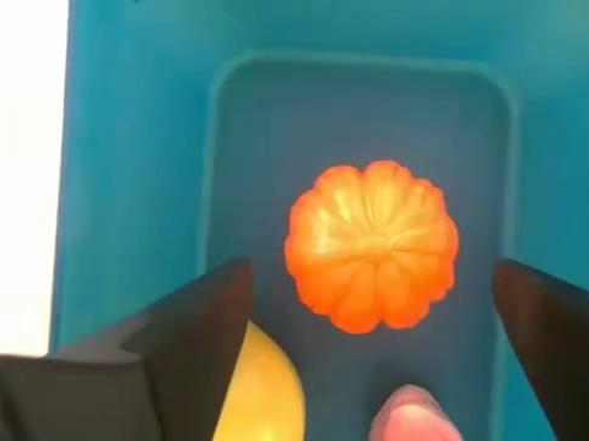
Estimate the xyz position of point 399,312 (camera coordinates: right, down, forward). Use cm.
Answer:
(3.0, 2.6, 11.2)

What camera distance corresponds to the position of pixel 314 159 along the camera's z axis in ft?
0.475

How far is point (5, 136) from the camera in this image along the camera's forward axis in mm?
157

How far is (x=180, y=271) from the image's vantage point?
134 mm

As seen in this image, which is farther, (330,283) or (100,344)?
(330,283)

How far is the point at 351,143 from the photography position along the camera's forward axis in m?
0.144

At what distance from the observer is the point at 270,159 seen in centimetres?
14.6

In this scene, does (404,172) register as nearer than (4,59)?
Yes

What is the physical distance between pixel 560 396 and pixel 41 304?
16.8 centimetres

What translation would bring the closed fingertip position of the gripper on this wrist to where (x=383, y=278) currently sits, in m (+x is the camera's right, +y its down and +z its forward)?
(0.005, -0.002, 0.002)

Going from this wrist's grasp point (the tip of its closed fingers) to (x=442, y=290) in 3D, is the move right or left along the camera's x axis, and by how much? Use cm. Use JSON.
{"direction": "right", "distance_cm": 2.2}

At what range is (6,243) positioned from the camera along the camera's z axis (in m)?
0.157

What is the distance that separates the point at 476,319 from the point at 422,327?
0.064ft

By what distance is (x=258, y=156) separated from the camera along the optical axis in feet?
0.482

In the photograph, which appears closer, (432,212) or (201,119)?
(432,212)

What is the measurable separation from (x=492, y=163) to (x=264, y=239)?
0.087m

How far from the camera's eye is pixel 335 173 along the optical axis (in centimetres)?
11.5

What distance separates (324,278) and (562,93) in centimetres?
8.8

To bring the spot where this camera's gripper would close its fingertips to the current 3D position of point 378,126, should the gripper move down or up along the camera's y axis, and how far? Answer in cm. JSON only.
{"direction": "up", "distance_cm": 5.2}

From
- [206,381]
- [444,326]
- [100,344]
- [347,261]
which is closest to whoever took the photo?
[100,344]

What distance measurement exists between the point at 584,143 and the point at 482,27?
4.6 cm

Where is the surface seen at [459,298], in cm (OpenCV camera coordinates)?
(5.9, 2.8, 13.9)

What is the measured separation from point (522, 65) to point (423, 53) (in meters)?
0.032

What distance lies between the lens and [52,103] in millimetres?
155

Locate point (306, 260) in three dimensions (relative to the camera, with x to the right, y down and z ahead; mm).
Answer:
(4, 11, 114)

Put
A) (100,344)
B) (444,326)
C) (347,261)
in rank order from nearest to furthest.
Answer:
(100,344), (347,261), (444,326)

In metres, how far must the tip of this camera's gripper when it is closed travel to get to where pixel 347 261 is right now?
0.009
